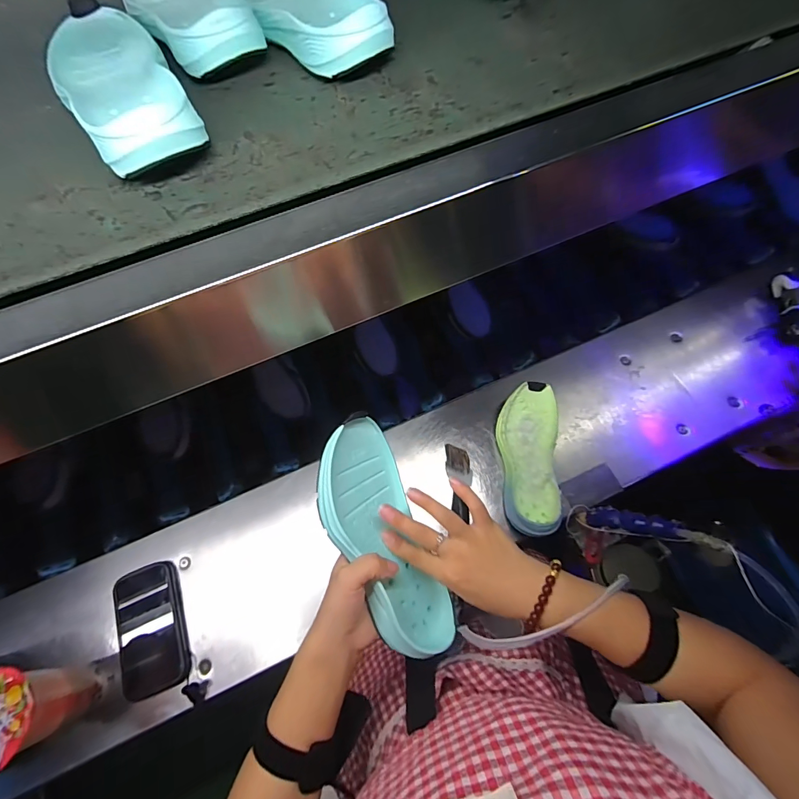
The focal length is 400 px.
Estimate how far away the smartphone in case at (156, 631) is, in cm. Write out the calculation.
Edge pixels: (146, 566), (158, 693)
True span ≈ 17.6 cm
Span in pixels = √((158 - 146)² + (693 - 566)²) = 128 px
Depth = focal length × true span / span in pixels = 400 × 17.6 / 128 = 55.0 cm
